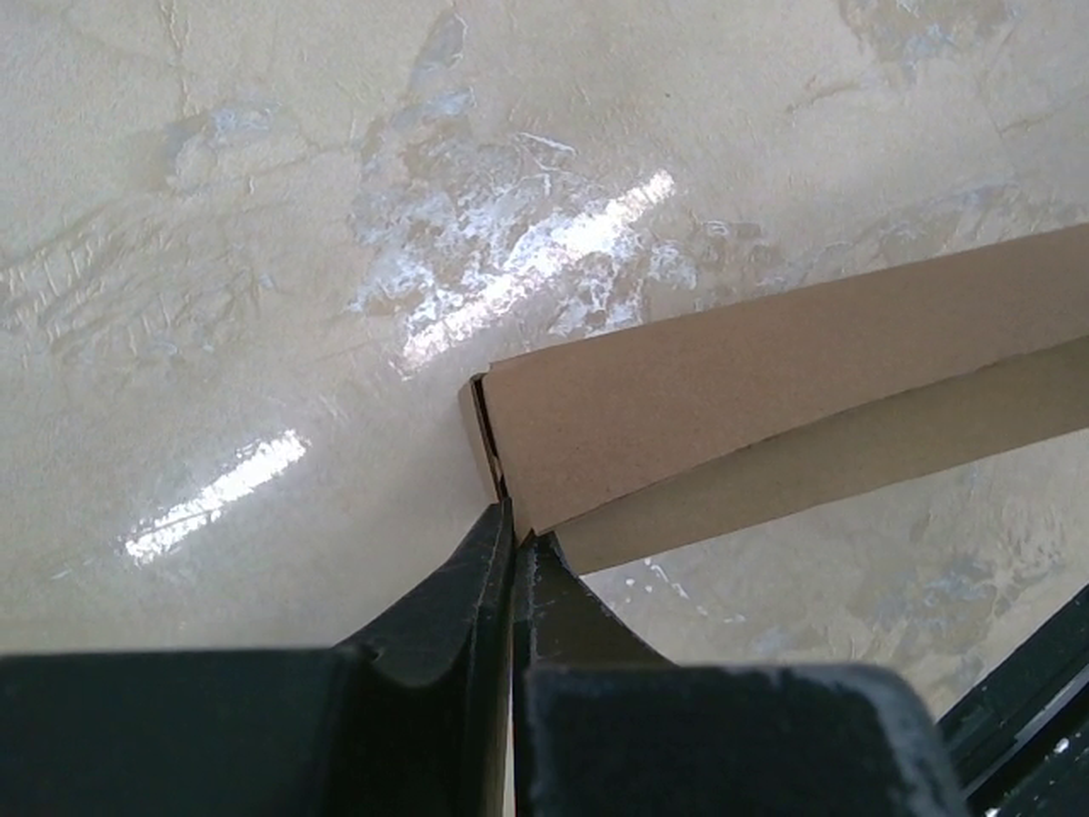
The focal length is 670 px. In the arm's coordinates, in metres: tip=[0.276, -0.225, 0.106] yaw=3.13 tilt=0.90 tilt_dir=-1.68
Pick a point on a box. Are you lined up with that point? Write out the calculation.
Box: at (644, 441)
Spot straight below the gripper: (497, 494)
Error right in the image: about 0.028 m
Error up in the image: about 0.018 m
Image right, in the arm's axes = (cos(yaw), sin(yaw)) = (cos(3.13), sin(3.13)) = (-1.000, 0.012)
Image up, in the arm's axes = (-sin(yaw), cos(yaw)) = (-0.012, -1.000)
Move = error right * image right + error up * image up = 0.028 * (-1.000, 0.012) + 0.018 * (-0.012, -1.000) = (-0.028, -0.018) m
Goal = tip + move = (0.276, -0.225) + (-0.028, -0.018) = (0.248, -0.243) m
Distance to move = sqrt((-0.028)^2 + (-0.018)^2) = 0.033 m
Lined up (within 0.02 m)? 0.033 >= 0.02, so no
